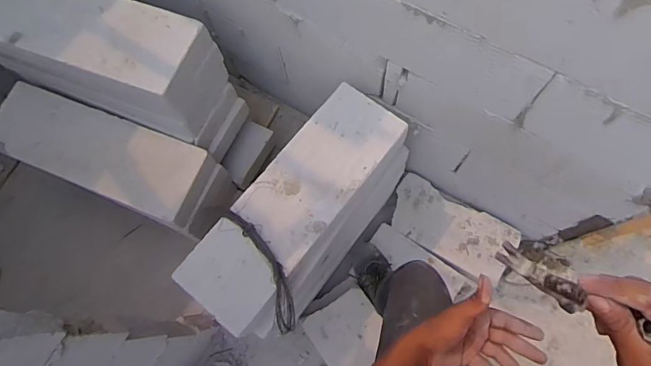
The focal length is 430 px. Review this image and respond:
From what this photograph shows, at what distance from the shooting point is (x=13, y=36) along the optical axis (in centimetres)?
103.0

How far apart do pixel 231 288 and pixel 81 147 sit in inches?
26.77

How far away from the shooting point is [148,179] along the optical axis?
1.15m

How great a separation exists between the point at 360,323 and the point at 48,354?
85.8cm

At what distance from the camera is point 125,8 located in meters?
1.02

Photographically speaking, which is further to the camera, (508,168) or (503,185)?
(503,185)

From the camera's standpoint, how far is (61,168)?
4.026 ft

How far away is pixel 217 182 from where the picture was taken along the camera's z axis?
1257mm

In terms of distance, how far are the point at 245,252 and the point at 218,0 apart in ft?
2.52

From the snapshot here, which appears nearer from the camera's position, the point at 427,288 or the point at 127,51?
the point at 427,288

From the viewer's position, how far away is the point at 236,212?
99.2cm

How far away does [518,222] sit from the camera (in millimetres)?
1377

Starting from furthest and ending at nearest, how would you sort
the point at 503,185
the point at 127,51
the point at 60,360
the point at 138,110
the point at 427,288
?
1. the point at 503,185
2. the point at 138,110
3. the point at 127,51
4. the point at 427,288
5. the point at 60,360

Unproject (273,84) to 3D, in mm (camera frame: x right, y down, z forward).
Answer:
(-193, -369, 1606)

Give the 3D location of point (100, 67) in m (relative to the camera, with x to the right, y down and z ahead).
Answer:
(-0.507, -0.262, 0.974)

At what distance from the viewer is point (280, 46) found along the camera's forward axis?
4.235 feet

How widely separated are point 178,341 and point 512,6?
1.11 metres

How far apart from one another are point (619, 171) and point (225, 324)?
0.91m

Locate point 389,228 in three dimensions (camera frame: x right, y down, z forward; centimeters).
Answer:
(22.2, 16.0, 150.0)

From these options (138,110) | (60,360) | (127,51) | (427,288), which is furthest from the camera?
(138,110)

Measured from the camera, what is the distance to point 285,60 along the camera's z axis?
1.36 metres

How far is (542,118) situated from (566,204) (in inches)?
10.62

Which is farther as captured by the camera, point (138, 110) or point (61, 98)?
point (61, 98)
